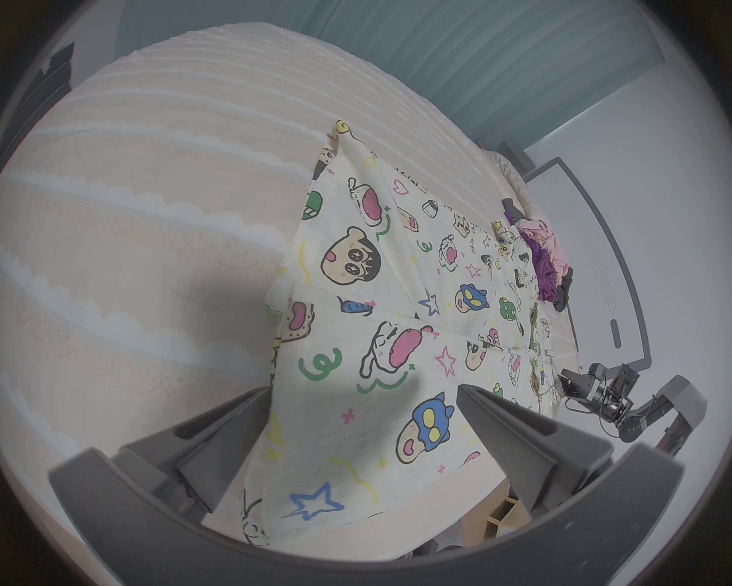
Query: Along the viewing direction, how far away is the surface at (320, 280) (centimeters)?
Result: That's 12 centimeters.
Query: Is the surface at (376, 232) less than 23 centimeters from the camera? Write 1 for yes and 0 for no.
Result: 1
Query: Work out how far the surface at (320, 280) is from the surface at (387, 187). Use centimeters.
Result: ~12 centimeters
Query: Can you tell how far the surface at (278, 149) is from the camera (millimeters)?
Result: 148 millimeters from the camera.
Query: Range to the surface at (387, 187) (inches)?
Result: 7 inches.
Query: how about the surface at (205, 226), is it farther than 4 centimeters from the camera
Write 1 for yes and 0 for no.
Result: 1
